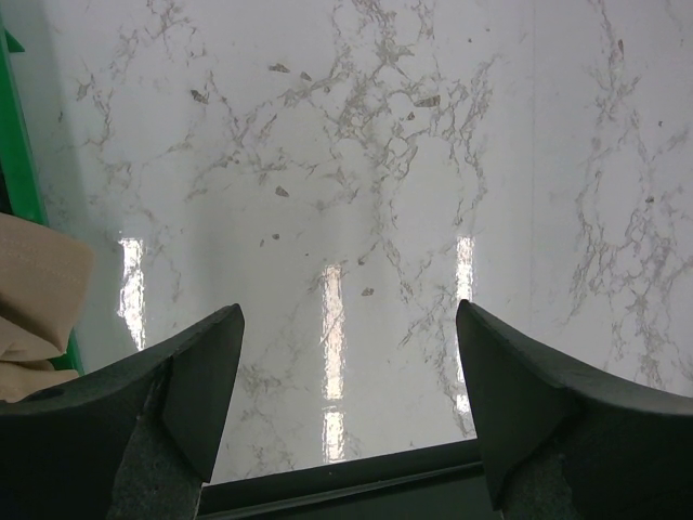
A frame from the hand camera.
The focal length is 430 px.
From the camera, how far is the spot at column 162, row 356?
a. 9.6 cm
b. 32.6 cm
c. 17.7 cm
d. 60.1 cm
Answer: a. 9.6 cm
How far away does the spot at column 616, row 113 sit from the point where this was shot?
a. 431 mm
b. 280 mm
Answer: a. 431 mm
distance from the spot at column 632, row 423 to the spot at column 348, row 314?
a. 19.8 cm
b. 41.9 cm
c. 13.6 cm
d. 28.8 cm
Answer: d. 28.8 cm
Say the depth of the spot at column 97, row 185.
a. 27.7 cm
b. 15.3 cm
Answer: a. 27.7 cm
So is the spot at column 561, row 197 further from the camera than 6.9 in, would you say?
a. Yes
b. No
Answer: a. Yes
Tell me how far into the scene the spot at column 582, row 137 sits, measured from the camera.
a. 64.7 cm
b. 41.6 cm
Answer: b. 41.6 cm
